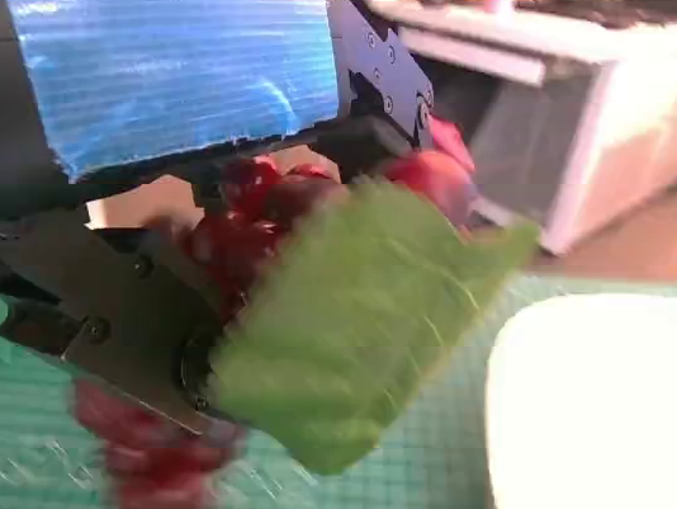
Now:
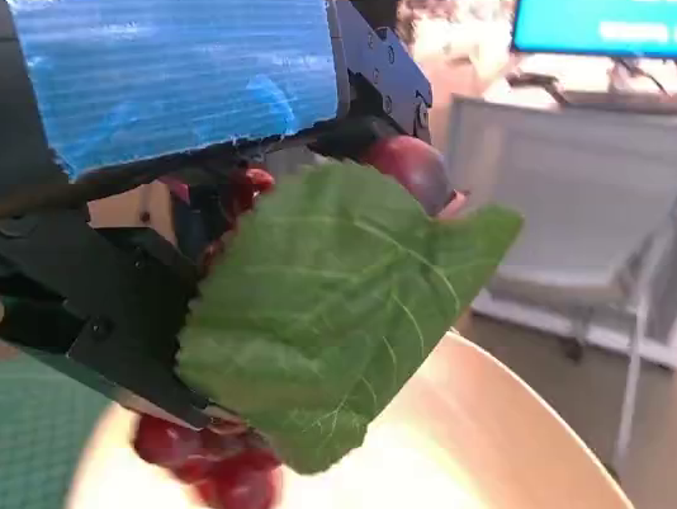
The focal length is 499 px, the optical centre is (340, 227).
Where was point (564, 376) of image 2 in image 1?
out of view
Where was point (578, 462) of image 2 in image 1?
out of view
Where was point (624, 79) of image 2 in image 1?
out of view
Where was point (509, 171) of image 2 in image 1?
out of view
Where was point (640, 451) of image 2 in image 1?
out of view
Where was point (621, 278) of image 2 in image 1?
out of view
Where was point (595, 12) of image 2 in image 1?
out of view
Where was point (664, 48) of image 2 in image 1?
out of view
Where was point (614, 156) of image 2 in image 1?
out of view
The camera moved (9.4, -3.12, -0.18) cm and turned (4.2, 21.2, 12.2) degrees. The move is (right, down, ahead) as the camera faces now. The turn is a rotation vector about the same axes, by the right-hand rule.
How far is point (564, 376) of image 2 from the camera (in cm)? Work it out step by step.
Same point in image 1: out of view, so can't triangulate
Depth by eye ≈ 148.3 cm
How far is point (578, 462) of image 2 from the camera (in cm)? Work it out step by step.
Same point in image 1: out of view, so can't triangulate
Depth by eye ≈ 24.7 cm
